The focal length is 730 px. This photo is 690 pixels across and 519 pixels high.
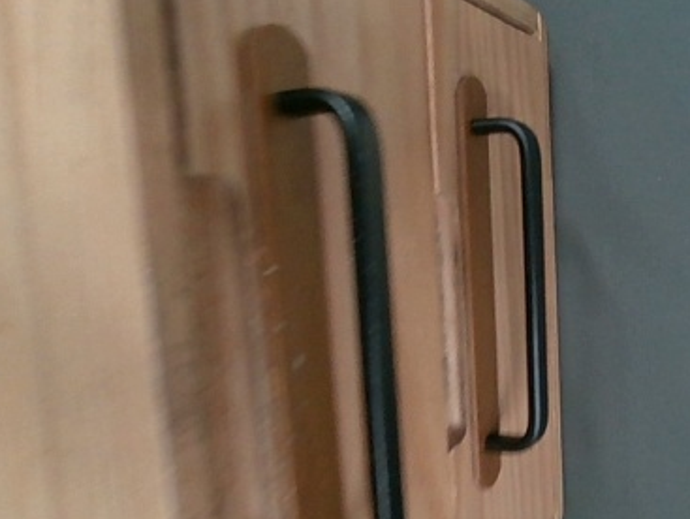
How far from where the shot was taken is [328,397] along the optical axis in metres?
0.255

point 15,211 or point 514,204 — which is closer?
point 15,211

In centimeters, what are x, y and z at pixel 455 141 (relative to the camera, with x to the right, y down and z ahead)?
(5.3, -5.5, 34.4)

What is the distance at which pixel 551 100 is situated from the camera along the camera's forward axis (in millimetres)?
468

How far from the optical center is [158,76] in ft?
0.661

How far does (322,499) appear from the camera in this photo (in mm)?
249

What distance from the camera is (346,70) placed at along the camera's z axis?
10.64 inches

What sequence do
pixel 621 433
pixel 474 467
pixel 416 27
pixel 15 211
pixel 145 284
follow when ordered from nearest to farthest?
1. pixel 145 284
2. pixel 15 211
3. pixel 416 27
4. pixel 474 467
5. pixel 621 433

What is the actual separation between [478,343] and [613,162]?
17.1 centimetres

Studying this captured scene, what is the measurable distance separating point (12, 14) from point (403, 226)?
152 millimetres

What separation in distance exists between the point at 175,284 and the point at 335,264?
71mm

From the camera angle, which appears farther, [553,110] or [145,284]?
[553,110]

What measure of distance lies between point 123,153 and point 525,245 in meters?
0.227

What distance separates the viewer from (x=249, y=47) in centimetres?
23.0

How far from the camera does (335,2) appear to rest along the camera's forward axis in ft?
0.876

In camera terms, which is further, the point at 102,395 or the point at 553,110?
the point at 553,110

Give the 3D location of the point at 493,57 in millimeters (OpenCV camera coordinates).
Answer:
(79, -107, 385)

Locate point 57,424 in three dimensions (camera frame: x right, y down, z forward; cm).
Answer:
(-8.3, 4.8, 21.9)

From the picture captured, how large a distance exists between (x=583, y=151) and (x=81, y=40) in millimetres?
341

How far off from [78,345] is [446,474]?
0.188 meters

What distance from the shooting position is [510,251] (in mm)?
397

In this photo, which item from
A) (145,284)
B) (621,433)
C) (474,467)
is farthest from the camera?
(621,433)

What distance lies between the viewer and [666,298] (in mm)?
435
